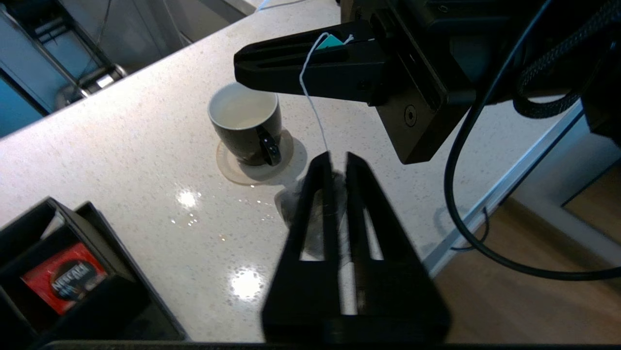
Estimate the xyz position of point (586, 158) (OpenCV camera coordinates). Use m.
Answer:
(0.826, -0.054, 0.934)

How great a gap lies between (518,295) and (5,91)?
215.2 centimetres

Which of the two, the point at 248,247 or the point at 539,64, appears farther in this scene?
the point at 248,247

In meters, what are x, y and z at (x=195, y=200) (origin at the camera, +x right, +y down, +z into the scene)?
(-0.162, 0.033, 0.439)

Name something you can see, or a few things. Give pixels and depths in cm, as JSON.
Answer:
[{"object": "cup", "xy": [245, 122], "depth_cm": 39.4}, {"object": "pale coaster", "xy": [228, 166], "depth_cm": 46.5}, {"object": "red sachet", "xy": [63, 282], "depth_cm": 33.8}, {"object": "black compartment box", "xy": [29, 233], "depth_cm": 33.9}]

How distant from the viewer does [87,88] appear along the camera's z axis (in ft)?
3.619

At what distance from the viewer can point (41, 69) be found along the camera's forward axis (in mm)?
1364

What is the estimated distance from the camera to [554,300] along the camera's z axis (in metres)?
1.077

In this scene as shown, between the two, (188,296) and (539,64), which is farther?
(188,296)

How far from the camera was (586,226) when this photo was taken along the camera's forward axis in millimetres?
1055

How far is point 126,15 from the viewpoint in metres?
1.429

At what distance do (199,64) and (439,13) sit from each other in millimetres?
554

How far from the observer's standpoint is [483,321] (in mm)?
1048

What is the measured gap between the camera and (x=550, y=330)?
3.373ft

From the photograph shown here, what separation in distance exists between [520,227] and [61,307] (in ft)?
4.572

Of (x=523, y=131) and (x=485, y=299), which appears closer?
(x=523, y=131)

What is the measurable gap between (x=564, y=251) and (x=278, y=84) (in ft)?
4.661

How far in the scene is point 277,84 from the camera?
0.163m
